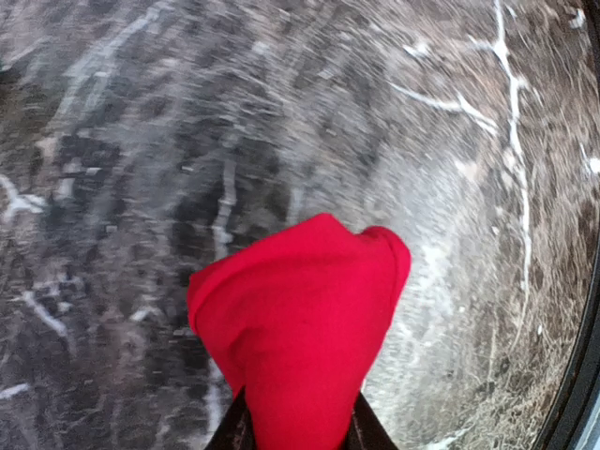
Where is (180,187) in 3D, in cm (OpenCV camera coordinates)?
(-5.5, -1.9, 15.0)

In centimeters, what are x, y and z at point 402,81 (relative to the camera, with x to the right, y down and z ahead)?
(6.2, -8.1, 16.1)

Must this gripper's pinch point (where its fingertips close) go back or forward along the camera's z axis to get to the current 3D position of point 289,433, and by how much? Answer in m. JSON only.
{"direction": "back", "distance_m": 0.028}

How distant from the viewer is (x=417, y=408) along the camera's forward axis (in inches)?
5.55

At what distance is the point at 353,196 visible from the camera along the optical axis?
0.499 feet

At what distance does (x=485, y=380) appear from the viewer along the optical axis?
0.470 feet

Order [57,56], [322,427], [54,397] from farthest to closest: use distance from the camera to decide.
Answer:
[57,56], [54,397], [322,427]

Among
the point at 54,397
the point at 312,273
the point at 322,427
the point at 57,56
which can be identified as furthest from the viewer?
the point at 57,56

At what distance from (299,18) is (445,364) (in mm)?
210

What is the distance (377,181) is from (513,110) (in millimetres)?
112

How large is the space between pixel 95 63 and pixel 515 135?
10.43 inches

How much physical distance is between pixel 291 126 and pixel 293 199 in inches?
1.47

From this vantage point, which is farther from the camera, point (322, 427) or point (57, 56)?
point (57, 56)

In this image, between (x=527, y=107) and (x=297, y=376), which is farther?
(x=527, y=107)

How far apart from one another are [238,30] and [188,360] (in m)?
0.181

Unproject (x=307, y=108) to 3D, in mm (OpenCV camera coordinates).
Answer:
(8, -60, 157)

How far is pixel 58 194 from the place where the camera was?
0.148 m

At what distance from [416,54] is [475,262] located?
0.408 feet

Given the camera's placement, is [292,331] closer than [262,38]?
Yes

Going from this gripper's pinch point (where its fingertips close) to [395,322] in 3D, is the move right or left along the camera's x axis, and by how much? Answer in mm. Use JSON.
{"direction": "right", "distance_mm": 47}

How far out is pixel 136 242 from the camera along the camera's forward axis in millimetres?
147

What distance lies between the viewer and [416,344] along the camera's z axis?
145 millimetres

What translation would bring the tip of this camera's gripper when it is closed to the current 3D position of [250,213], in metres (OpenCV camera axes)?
(-0.022, -0.060, 0.058)

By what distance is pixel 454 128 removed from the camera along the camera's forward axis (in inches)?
6.24

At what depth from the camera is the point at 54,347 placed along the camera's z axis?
138 mm

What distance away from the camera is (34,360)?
13.7 cm

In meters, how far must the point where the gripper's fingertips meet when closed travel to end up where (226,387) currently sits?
0.063
